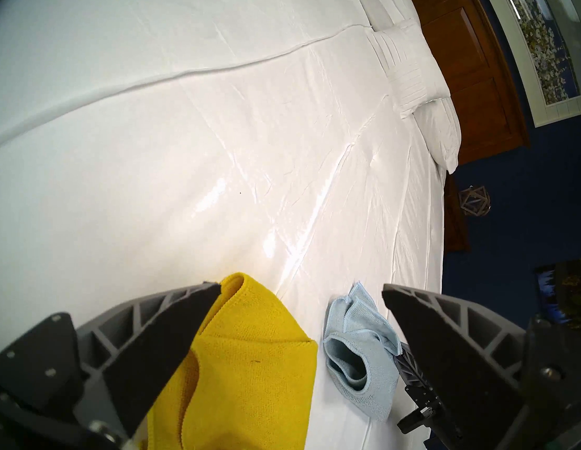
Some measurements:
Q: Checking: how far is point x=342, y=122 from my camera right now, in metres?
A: 0.504
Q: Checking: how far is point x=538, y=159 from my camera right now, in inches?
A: 56.1
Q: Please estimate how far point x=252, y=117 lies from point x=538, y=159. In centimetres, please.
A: 212.8
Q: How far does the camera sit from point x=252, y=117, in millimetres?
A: 277
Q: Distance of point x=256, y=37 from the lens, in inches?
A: 13.0
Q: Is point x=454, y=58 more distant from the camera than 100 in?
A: No
